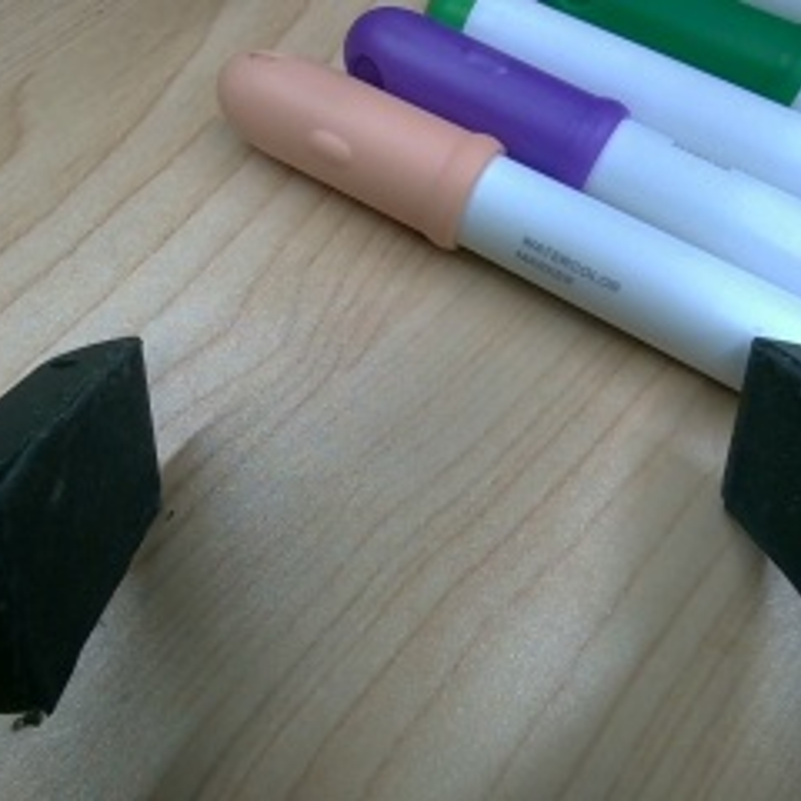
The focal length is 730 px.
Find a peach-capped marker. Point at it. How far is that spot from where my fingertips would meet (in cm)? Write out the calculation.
Where the fingertips would meet: pixel (455, 413), depth ≈ 11.2 cm
Peach-capped marker: pixel (352, 138), depth ≈ 10.9 cm
Forward = object depth - fingertip depth = 10.9 - 11.2 = -0.3 cm
Right of the fingertips ≈ -1.6 cm
Down from the fingertips ≈ -4.1 cm
Distance = sqrt(forward^2 + right^2 + down^2) = sqrt((-0.3)^2 + (-1.6)^2 + (-4.1)^2) = 4.4 cm
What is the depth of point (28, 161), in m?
0.124
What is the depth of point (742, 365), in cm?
9.7
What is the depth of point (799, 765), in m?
0.087
